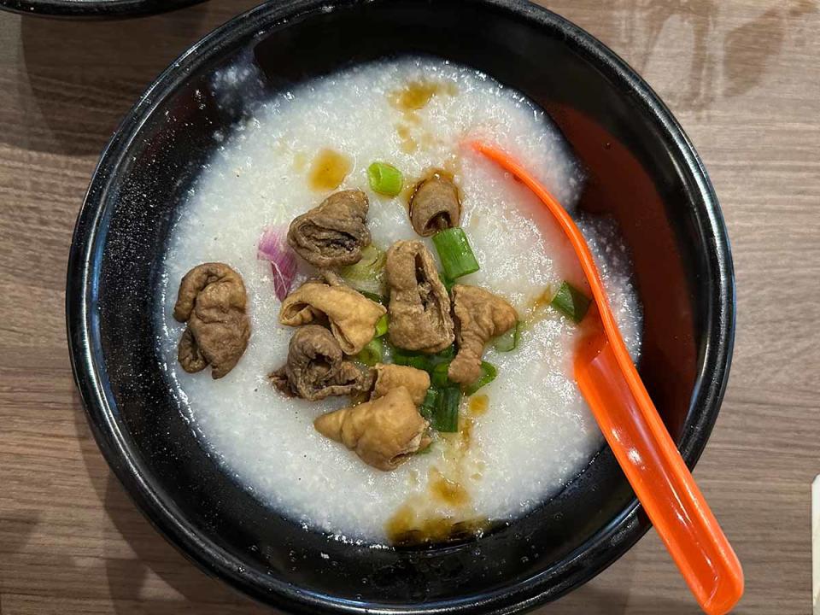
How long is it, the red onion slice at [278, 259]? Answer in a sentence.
The true length of the red onion slice at [278, 259], not its pixel size, is 2.1 centimetres.
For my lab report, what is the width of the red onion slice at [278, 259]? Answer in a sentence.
The physical width of the red onion slice at [278, 259] comes out to 1.0 centimetres.
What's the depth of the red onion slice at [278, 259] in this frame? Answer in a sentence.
The camera is separated from the red onion slice at [278, 259] by 32.3 centimetres.
